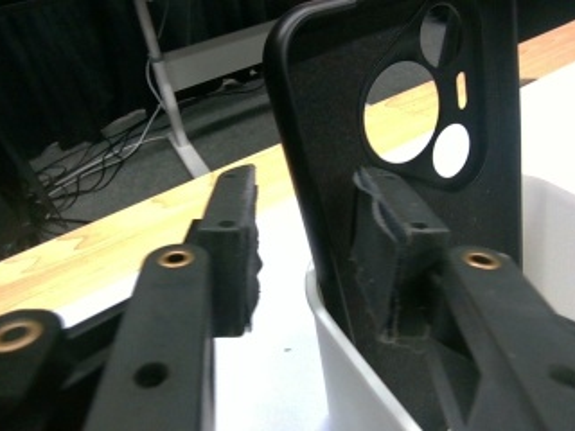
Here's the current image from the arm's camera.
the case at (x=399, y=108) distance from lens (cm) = 41.4
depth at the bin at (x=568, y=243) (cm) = 13.7
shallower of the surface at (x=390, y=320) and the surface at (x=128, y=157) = surface at (x=390, y=320)
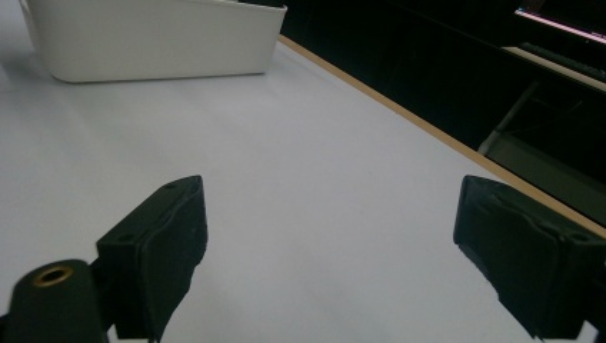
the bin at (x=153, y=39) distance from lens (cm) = 32.2
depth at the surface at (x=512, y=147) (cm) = 153.0
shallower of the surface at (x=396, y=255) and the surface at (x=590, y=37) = surface at (x=396, y=255)
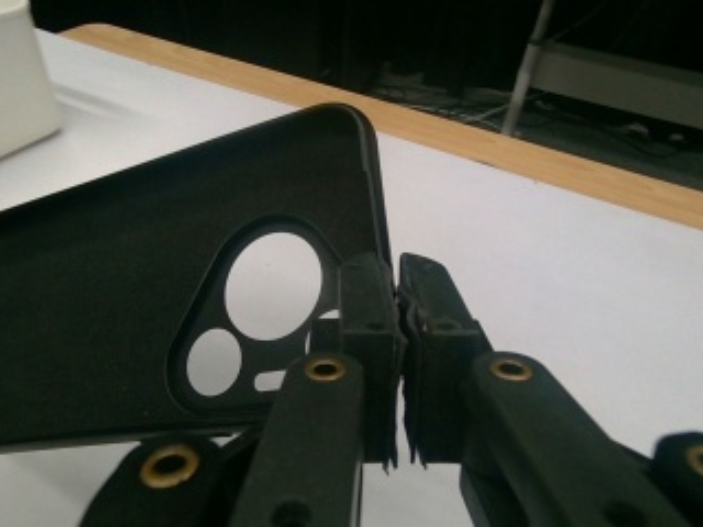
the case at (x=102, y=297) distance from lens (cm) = 12.0
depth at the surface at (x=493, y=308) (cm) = 27.7
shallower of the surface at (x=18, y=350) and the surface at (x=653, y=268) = surface at (x=18, y=350)
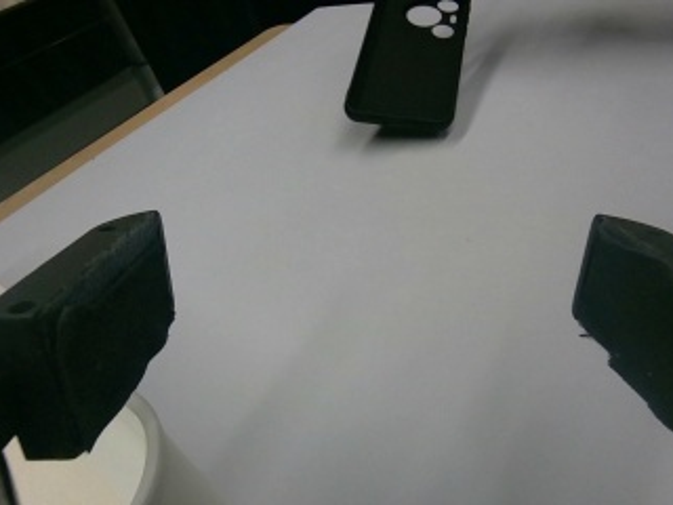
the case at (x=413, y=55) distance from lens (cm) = 34.2
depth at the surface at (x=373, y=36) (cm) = 35.1
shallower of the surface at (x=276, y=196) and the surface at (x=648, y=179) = surface at (x=648, y=179)
